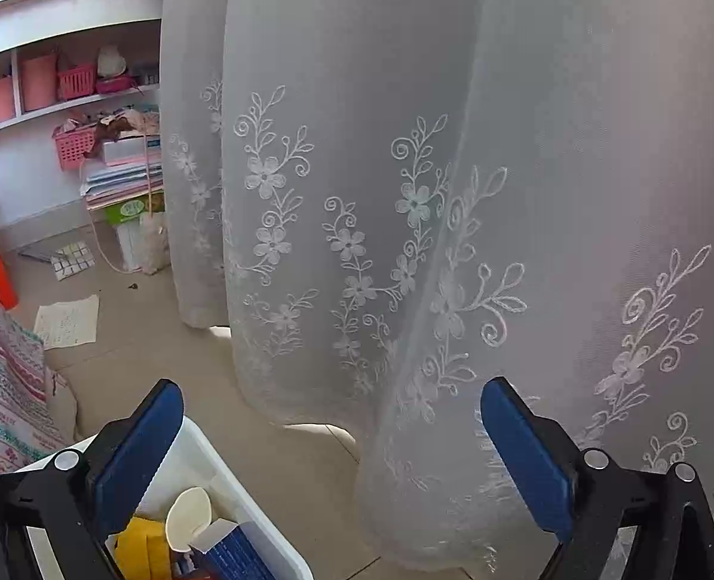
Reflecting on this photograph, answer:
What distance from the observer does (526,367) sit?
0.164m

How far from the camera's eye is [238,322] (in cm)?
44.2

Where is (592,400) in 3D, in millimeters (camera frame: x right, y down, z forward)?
(136, 64, 174)

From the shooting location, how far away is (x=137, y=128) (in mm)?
665

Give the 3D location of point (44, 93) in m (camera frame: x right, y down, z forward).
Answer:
(-0.809, -0.514, 0.592)

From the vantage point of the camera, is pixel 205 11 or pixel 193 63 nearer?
pixel 205 11

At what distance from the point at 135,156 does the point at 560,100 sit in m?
0.850

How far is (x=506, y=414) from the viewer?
92mm

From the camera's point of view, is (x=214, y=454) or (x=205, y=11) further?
(x=205, y=11)

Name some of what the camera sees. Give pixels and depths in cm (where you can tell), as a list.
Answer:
- yellow wrapper (143, 548): 29.1 cm
- white lace curtain (454, 189)
- blue box (239, 566): 27.8 cm
- white lid (188, 515): 32.1 cm

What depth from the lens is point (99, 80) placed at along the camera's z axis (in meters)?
0.668

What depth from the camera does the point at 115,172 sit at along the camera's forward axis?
2.182ft

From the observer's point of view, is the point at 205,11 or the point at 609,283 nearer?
the point at 609,283

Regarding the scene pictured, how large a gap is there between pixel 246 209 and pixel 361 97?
154 mm

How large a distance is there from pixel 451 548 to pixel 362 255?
0.320 m

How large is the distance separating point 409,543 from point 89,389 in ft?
2.017

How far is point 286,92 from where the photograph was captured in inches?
10.66

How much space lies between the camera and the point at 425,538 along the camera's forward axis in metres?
0.309
